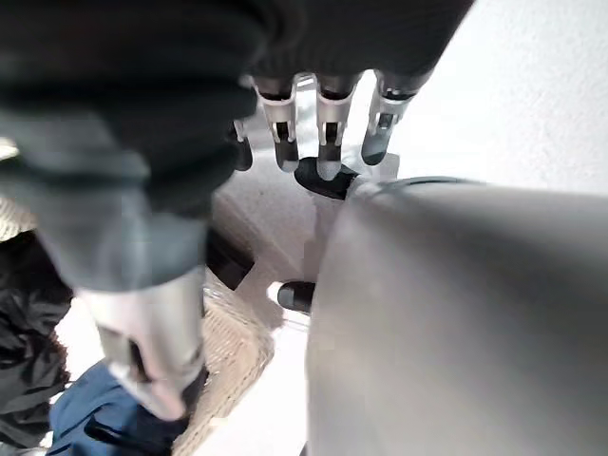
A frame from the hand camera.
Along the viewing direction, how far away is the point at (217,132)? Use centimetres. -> Roughly 6.1 centimetres from the viewpoint.
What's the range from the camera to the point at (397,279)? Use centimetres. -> Looks like 11.3 centimetres.
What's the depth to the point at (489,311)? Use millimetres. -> Approximately 83 millimetres.
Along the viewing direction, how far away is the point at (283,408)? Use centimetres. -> 68.9 centimetres from the camera.
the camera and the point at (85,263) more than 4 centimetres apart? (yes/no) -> yes
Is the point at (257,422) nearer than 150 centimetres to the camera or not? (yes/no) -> yes
